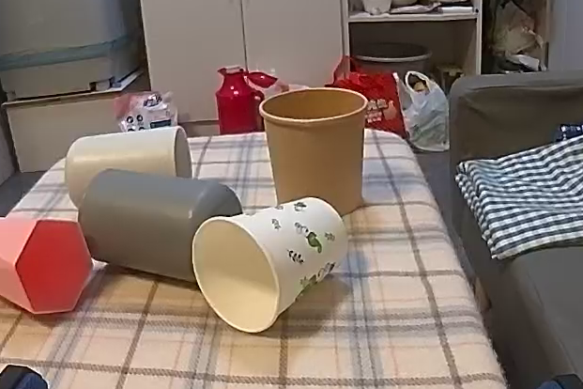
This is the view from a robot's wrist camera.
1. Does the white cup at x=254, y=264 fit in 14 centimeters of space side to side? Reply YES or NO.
YES
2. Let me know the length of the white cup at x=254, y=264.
around 9.7 centimeters
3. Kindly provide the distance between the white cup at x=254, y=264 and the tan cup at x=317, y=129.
around 13.9 centimeters
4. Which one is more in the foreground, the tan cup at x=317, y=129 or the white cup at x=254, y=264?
the white cup
